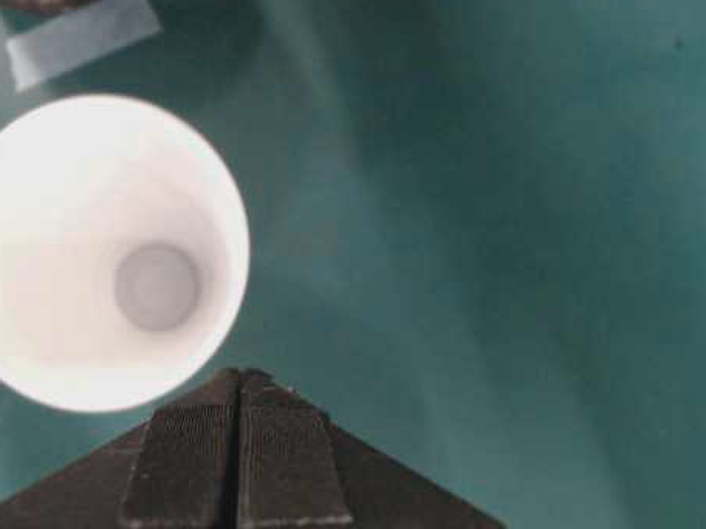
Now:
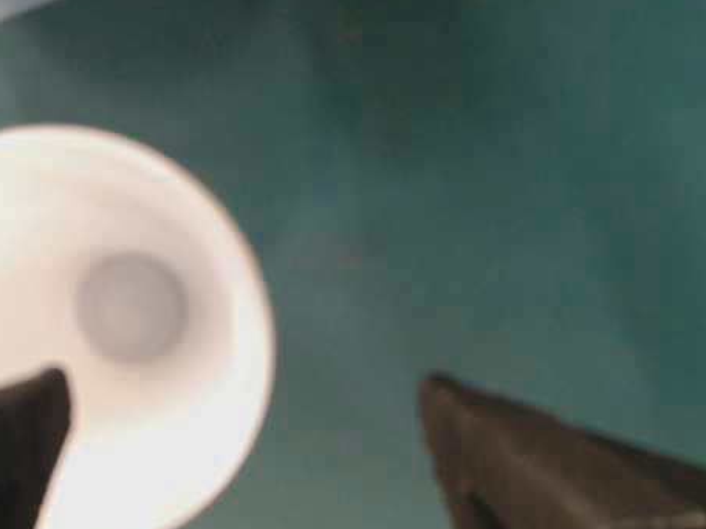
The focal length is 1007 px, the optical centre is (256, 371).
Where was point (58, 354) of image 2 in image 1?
[101, 323]
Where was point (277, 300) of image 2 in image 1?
[277, 275]
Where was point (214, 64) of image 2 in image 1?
[221, 96]
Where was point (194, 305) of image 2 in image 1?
[209, 280]
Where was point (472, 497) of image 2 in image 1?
on the gripper
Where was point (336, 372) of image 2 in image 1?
[327, 331]
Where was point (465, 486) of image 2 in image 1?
on the gripper
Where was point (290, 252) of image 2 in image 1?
[285, 237]
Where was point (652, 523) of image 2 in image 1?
on the gripper
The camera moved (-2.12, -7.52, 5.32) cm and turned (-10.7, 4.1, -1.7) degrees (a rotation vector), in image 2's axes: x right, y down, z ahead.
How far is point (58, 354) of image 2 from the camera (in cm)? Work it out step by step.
Match in image 1: (101, 323)
Lens distortion: small
Corrected for the turn = (101, 323) rotated by (10.7, -4.1, 1.7) degrees = (25, 123)
Parallax in y = 123 − 354 = -231 px
Pixels from centre = 123 − 371 = -248 px
Depth = (focal length × move down − pixels from centre × move ahead) ÷ parallax = (1007 × (-7.52) − (-248) × 5.32) ÷ (-231) = (-7572.64 − (-1319.36)) ÷ (-231) = -6253.28 ÷ (-231) = 27.1 cm
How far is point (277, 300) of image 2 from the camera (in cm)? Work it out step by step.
Match in image 1: (277, 275)
Lens distortion: small
Corrected for the turn = (277, 275) rotated by (10.7, -4.1, 1.7) degrees = (210, 79)
Parallax in y = 79 − 300 = -221 px
Pixels from centre = 79 − 371 = -292 px
Depth = (focal length × move down − pixels from centre × move ahead) ÷ parallax = (1007 × (-7.52) − (-292) × 5.32) ÷ (-221) = (-7572.64 − (-1553.44)) ÷ (-221) = -6019.2 ÷ (-221) = 27.2 cm
